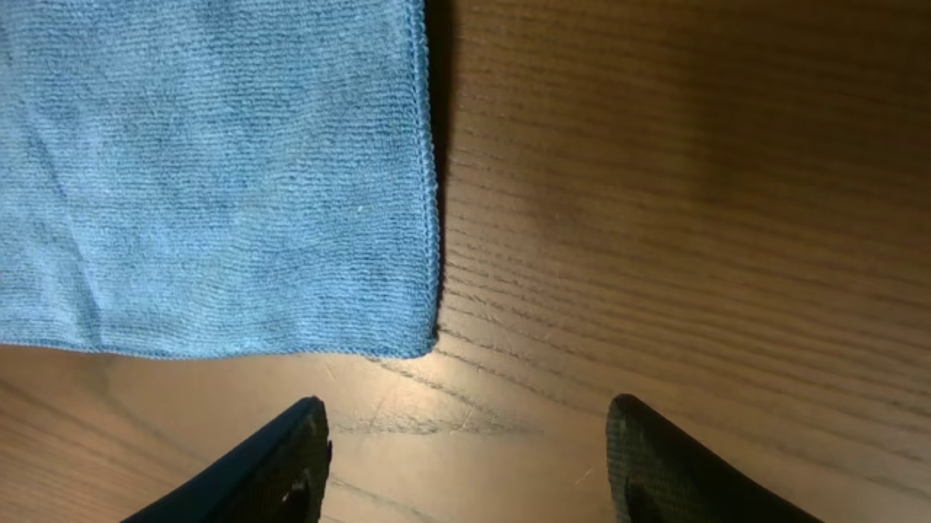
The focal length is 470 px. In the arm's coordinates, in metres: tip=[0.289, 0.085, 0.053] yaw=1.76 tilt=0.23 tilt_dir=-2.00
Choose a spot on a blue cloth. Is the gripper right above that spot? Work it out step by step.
Blue cloth: at (218, 179)
Spot straight below the gripper: (500, 307)
Offset right in the picture ≈ -0.099 m
Offset up in the picture ≈ 0.040 m
Picture right, in the arm's axes = (cos(yaw), sin(yaw)) = (cos(1.76), sin(1.76)) = (-0.188, 0.982)
Picture up, in the arm's axes = (-sin(yaw), cos(yaw)) = (-0.982, -0.188)
Move = offset right · picture right + offset up · picture up = -0.099 · (-0.188, 0.982) + 0.040 · (-0.982, -0.188) = (-0.021, -0.105) m
Target = tip + move = (0.289, 0.085) + (-0.021, -0.105) = (0.268, -0.020) m
Length of the move = √((-0.021)² + (-0.105)²) = 0.107 m
Lined up (within 0.02 m)? 0.107 ≥ 0.02, so no
